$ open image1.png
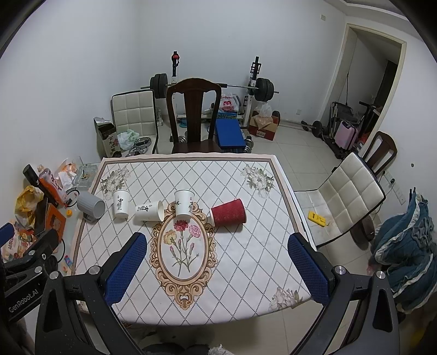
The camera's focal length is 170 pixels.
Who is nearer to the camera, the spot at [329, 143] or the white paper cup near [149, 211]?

The white paper cup near [149, 211]

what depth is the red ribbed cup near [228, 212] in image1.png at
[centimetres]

53.1 centimeters

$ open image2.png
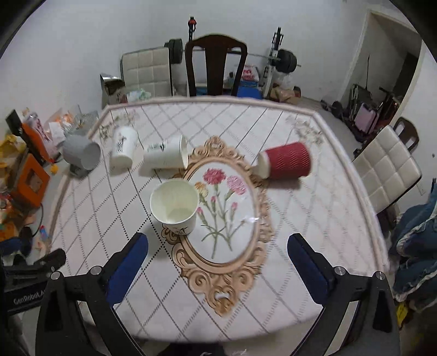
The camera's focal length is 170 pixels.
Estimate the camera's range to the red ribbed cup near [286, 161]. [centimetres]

33.2 centimeters

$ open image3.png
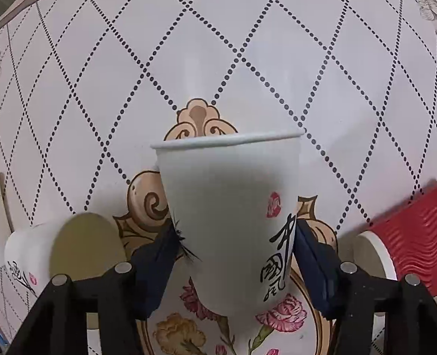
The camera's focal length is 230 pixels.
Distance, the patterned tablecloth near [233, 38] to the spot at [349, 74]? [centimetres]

9.0 centimeters

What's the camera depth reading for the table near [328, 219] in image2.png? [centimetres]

33.2 centimeters

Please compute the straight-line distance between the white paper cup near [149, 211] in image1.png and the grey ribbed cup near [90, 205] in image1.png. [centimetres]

23.6 centimeters

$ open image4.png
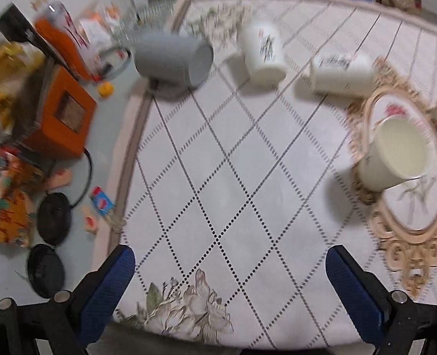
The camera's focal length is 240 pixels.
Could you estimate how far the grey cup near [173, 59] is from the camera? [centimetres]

30.9 centimeters

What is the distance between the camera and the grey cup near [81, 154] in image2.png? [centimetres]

30.6 centimeters

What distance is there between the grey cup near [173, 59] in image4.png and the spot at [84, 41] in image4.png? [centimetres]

24.0 centimeters

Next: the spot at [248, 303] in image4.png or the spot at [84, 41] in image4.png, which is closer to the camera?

The spot at [248, 303] in image4.png

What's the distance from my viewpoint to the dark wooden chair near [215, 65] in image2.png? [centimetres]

93.8 centimeters

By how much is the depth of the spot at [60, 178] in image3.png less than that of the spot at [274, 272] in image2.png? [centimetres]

11.0 centimeters

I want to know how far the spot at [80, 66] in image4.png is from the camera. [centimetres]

38.3 centimeters

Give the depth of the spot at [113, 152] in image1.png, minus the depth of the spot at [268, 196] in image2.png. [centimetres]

74.5 centimeters

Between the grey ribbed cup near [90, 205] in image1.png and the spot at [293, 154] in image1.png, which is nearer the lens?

The grey ribbed cup near [90, 205] in image1.png

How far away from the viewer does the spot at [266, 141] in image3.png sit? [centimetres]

7.9 centimeters

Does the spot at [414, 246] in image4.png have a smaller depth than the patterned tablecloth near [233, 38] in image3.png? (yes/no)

No

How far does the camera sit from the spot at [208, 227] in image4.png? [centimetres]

28.6 centimeters

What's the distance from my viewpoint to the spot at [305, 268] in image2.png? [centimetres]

8.7 centimeters

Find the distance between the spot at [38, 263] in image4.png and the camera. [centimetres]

29.5 centimeters

